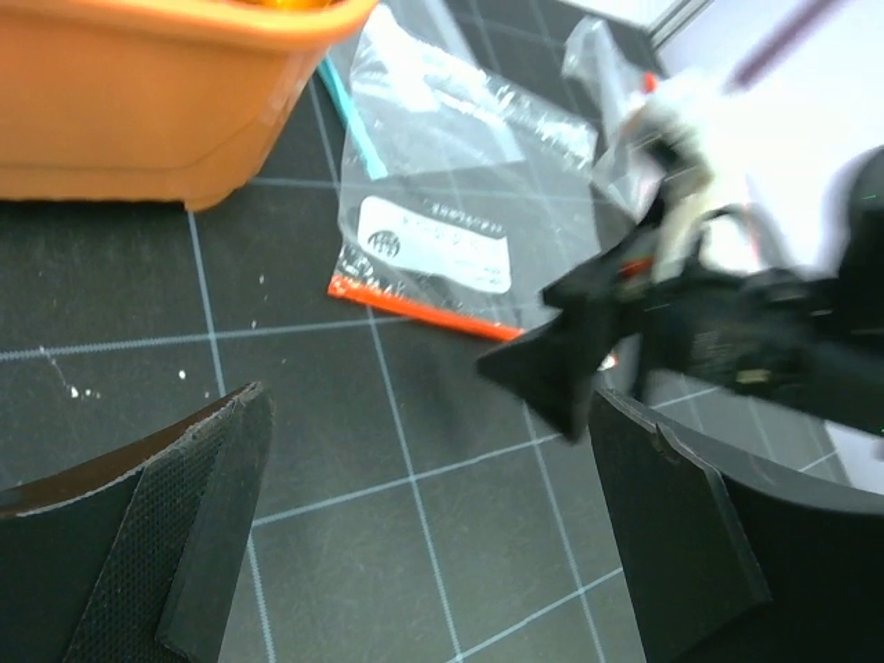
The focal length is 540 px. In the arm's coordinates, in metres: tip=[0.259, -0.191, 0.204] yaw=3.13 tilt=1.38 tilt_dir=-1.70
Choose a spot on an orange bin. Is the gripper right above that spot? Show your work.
Orange bin: at (136, 100)
Spot straight below the gripper: (261, 504)
Gap right in the picture ≈ -0.099 m
Gap up in the picture ≈ 0.131 m
Picture right, in the arm's axes = (cos(yaw), sin(yaw)) = (cos(3.13), sin(3.13)) = (-1.000, 0.012)
Picture up, in the arm's axes = (-sin(yaw), cos(yaw)) = (-0.012, -1.000)
Move = gap right · picture right + gap up · picture up = -0.099 · (-1.000, 0.012) + 0.131 · (-0.012, -1.000) = (0.097, -0.132) m
Target = tip + move = (0.259, -0.191) + (0.097, -0.132) = (0.356, -0.323) m
Length of the move = √(0.097² + (-0.132)²) = 0.164 m
Lined up (within 0.02 m)? 0.164 ≥ 0.02, so no
